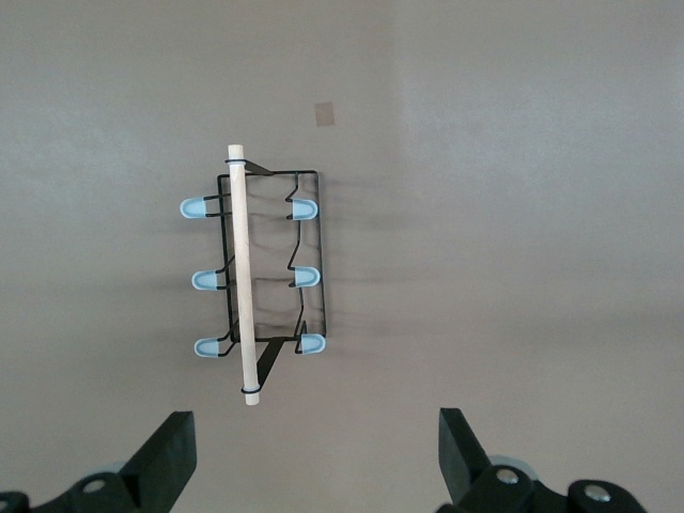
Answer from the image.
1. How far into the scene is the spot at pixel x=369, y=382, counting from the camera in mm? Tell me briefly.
About 585 millimeters.
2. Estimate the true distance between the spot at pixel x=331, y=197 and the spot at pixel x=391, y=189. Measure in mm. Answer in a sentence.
It comes to 80 millimeters.
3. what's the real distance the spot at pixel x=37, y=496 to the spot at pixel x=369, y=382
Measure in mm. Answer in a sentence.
That's roughly 517 millimeters.
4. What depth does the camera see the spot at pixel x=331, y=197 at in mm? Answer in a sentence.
It's roughly 550 millimeters from the lens.
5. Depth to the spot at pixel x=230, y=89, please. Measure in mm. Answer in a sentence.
It's roughly 530 millimeters from the lens.
